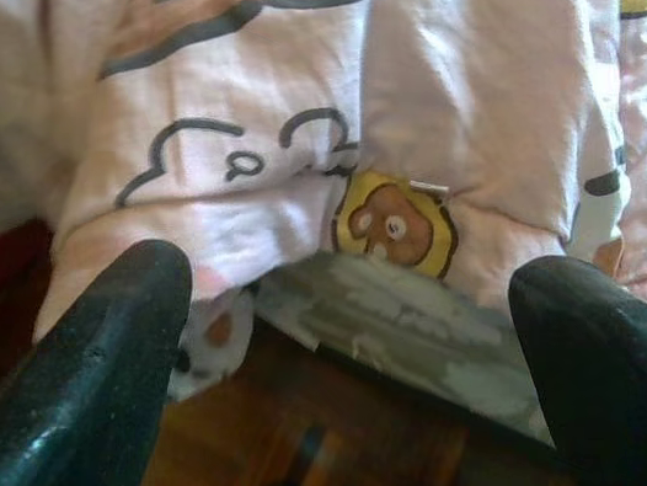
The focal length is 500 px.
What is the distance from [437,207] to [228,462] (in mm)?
489

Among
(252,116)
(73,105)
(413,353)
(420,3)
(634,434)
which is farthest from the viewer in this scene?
(413,353)

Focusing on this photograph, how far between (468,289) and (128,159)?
0.181 metres

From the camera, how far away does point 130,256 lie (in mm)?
90

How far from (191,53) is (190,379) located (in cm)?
23.3

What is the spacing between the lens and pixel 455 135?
25.2 cm

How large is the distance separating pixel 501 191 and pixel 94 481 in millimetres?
236

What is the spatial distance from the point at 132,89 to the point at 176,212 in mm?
58

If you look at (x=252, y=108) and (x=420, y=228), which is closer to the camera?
(x=252, y=108)

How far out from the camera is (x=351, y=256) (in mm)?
308

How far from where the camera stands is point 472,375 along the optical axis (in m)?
0.403

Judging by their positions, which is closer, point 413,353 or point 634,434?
point 634,434

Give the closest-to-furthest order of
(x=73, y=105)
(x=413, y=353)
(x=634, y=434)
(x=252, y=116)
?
1. (x=634, y=434)
2. (x=252, y=116)
3. (x=73, y=105)
4. (x=413, y=353)

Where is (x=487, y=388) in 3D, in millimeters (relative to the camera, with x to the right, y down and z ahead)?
(136, 121, 412)

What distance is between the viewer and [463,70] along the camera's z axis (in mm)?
241

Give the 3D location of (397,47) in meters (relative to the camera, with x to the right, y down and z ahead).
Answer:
(0.034, -0.090, 0.230)

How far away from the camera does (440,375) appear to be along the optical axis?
1.384ft

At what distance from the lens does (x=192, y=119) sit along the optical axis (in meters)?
0.198

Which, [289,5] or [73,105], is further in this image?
[73,105]

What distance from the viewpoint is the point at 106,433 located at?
0.204ft

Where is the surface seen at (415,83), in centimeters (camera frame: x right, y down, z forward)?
(4.3, -7.6, 23.9)

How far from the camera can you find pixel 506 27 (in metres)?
0.239
